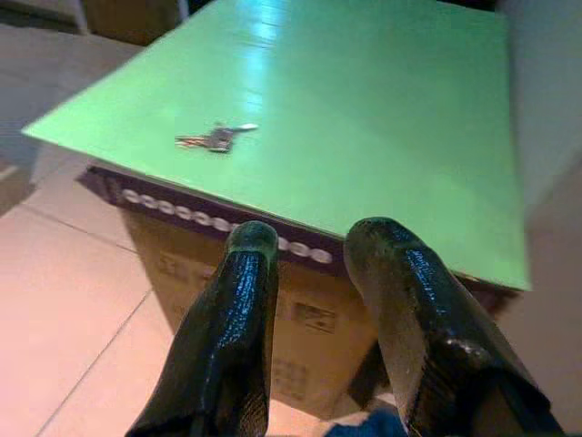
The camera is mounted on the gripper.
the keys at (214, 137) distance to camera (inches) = 13.9
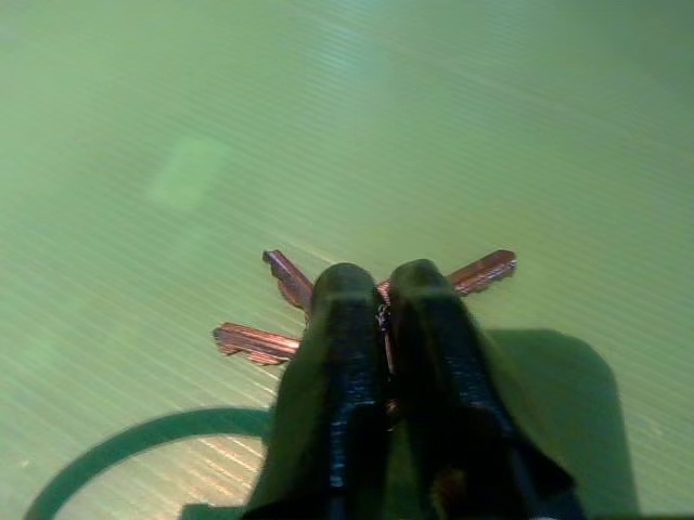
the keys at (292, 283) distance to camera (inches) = 4.9
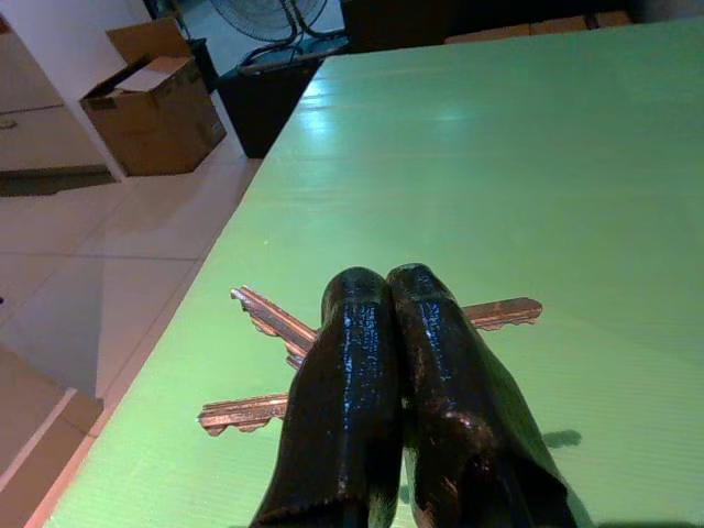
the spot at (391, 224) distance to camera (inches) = 13.2
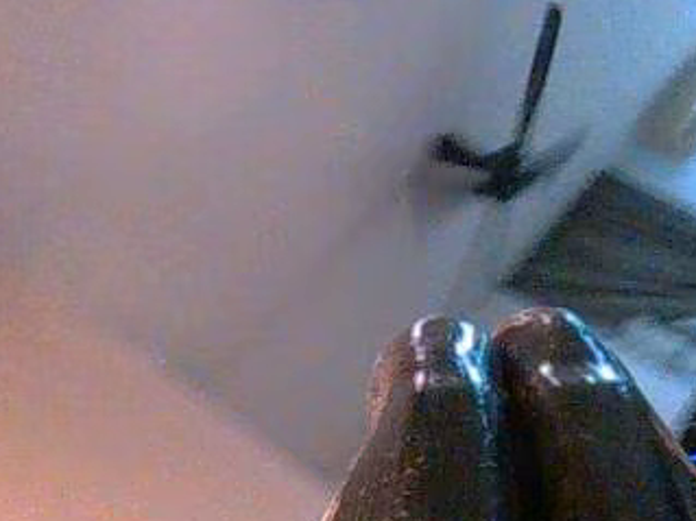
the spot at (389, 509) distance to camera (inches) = 2.5
